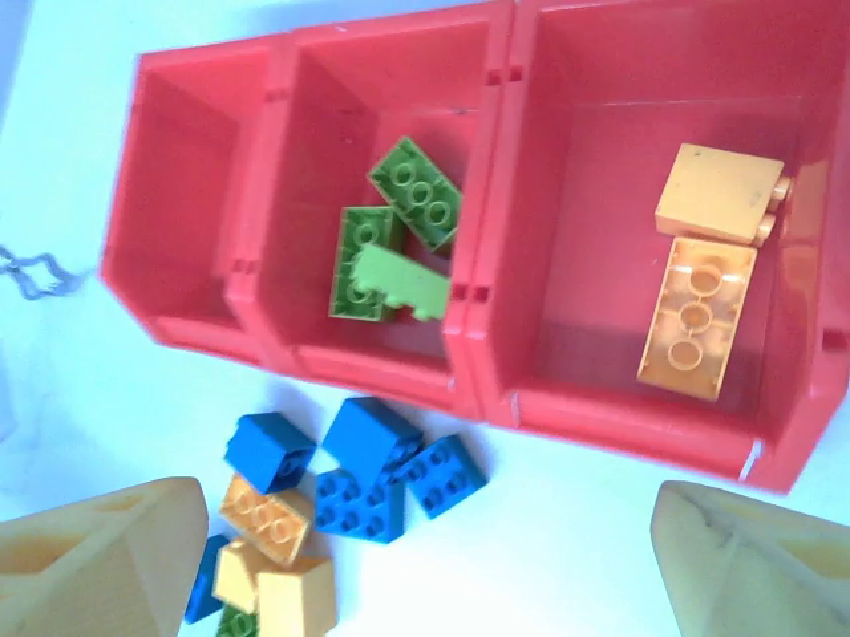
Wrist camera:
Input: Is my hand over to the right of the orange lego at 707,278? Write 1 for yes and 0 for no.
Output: 0
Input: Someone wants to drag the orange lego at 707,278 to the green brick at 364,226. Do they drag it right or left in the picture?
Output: left
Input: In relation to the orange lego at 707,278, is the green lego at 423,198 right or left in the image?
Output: left
